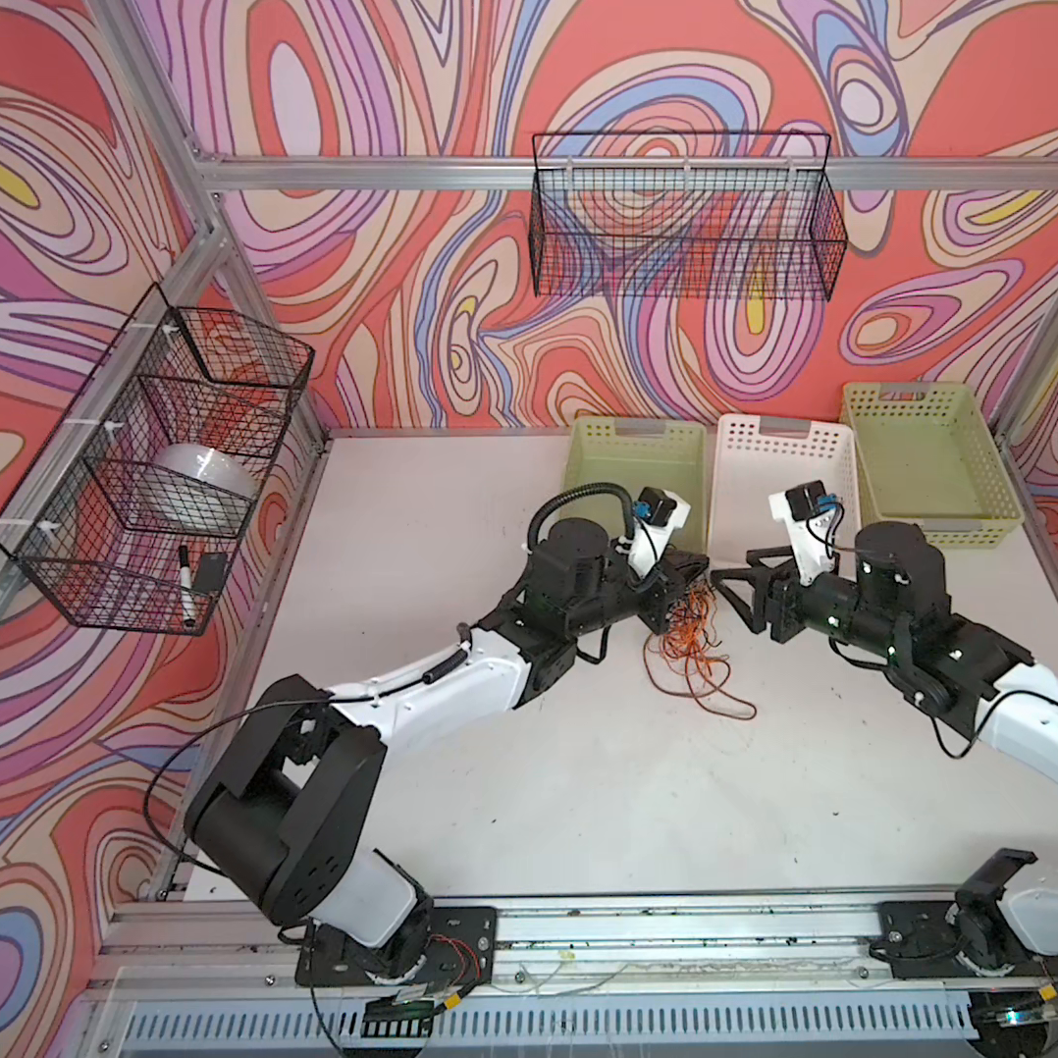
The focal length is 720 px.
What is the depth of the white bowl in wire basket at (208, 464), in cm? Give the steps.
Physical size ≈ 11.5 cm
Edges: (158, 447), (257, 482)
Size in the image = √((257 - 158)² + (482 - 447)²) = 105 px
Distance from the camera = focal length × physical size / size in the image = 720 × 11.5 / 105 = 78.9 cm
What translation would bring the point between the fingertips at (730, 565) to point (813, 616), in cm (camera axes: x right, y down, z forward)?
6.4, 3.9, -9.4
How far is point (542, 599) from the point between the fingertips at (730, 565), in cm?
21.6
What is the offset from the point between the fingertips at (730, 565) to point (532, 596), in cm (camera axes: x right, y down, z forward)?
-19.9, 2.0, -9.6
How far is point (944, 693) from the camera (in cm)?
56.7
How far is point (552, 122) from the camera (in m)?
0.909
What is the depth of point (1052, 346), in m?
1.132
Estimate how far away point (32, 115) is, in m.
0.685
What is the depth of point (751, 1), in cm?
81.9
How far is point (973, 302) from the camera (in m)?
1.116
